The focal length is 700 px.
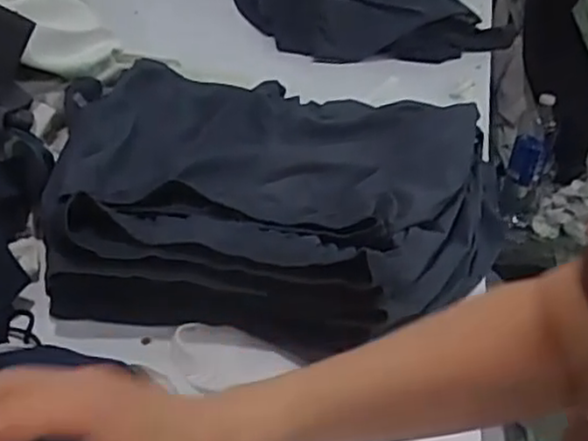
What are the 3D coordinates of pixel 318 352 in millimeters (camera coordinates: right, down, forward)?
(23, 125, 665)

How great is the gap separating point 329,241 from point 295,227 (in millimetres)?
41

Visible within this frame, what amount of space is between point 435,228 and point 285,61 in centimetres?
56.8

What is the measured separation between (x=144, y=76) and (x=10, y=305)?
401 mm

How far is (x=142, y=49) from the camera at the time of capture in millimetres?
1390

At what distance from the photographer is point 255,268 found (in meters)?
0.651

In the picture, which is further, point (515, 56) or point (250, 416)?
point (515, 56)

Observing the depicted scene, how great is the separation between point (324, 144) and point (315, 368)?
0.536m

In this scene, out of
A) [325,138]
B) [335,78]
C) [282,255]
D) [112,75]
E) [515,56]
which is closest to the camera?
[282,255]

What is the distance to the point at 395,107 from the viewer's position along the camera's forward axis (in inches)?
38.76

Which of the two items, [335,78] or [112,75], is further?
[335,78]

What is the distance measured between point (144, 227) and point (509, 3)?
1.249m

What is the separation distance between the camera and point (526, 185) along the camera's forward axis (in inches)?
61.41

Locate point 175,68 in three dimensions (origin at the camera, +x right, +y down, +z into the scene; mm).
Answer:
(-181, -231, 1070)

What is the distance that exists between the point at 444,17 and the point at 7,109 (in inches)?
29.59

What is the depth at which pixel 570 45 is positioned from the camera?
1490 millimetres

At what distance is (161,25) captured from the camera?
1.416m

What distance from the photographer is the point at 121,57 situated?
3.433 ft

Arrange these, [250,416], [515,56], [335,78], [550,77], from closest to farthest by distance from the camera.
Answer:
[250,416]
[335,78]
[550,77]
[515,56]

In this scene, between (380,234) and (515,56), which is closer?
(380,234)

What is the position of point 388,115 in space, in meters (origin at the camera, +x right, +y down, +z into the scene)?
(0.128, -0.142, 0.963)

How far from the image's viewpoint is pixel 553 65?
58.39 inches

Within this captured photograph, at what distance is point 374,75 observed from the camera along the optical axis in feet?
3.874
